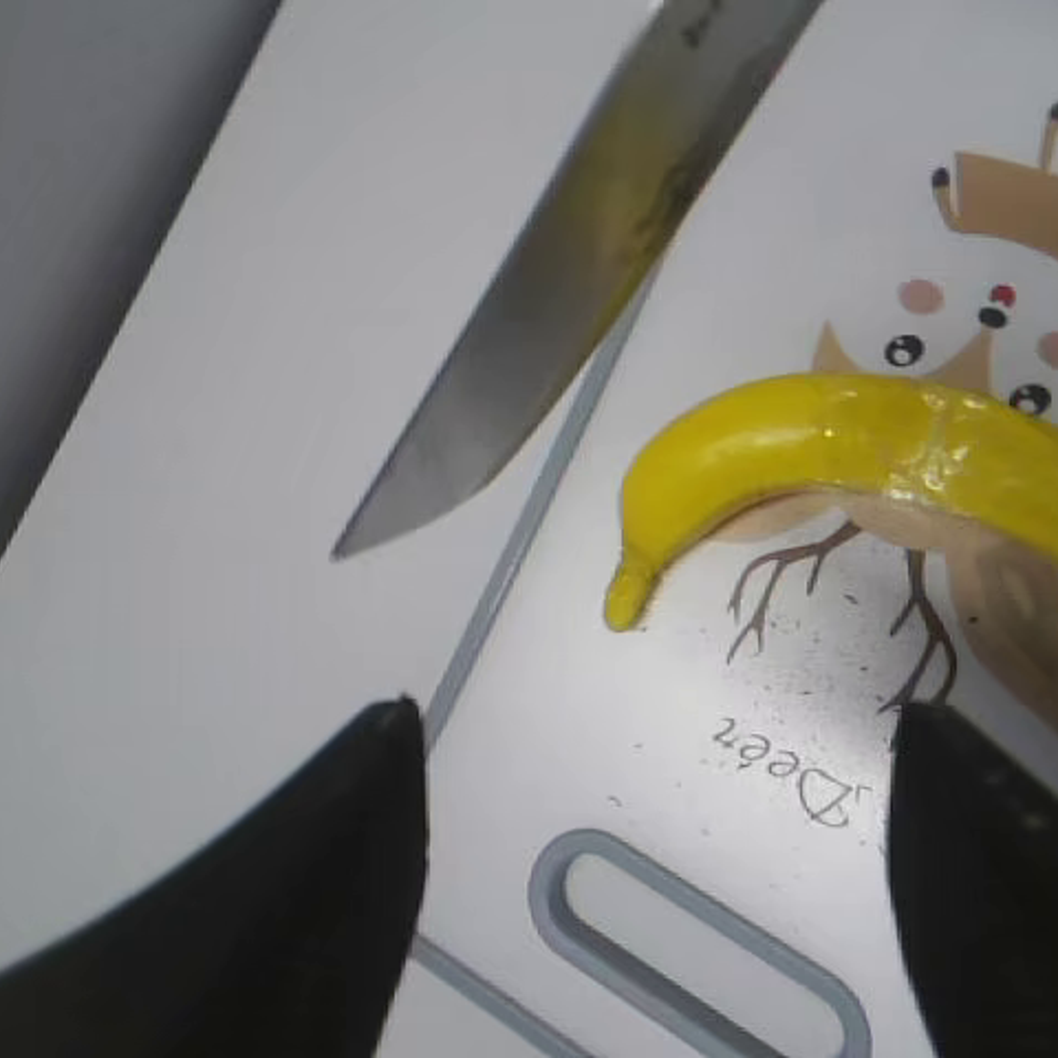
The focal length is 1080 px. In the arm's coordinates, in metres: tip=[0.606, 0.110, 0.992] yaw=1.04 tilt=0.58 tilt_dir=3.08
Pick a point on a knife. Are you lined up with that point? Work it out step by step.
Knife: pixel (675, 104)
Where the gripper would land: (847, 716)
Offset right in the image ~ -0.052 m
Offset up in the image ~ 0.195 m
Image right, in the arm's axes = (cos(yaw), sin(yaw)) = (cos(1.04), sin(1.04)) = (0.506, 0.862)
Image up, in the arm's axes = (-sin(yaw), cos(yaw)) = (-0.862, 0.506)
Move = offset right * image right + offset up * image up = -0.052 * (0.506, 0.862) + 0.195 * (-0.862, 0.506) = (-0.194, 0.054) m
Target = tip + move = (0.606, 0.110) + (-0.194, 0.054) = (0.412, 0.164) m
Length of the move = sqrt((-0.194)**2 + 0.054**2) = 0.201 m
Lined up (within 0.02 m)? 0.201 >= 0.02, so no
